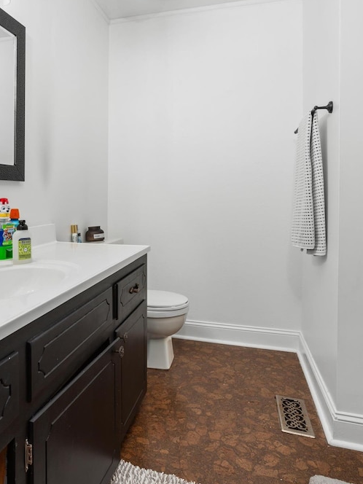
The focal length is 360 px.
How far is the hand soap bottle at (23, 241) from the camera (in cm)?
139.3
